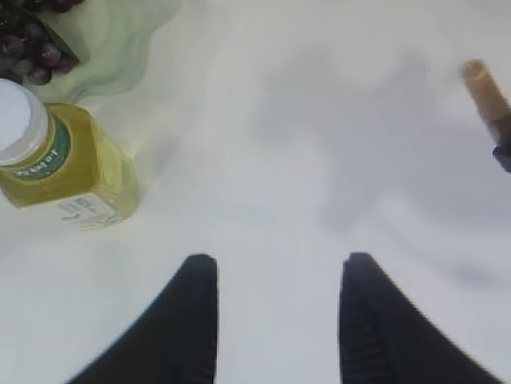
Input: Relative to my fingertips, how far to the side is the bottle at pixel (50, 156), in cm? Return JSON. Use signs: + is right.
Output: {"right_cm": -12.0}
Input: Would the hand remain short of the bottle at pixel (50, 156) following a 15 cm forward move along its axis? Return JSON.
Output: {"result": true}
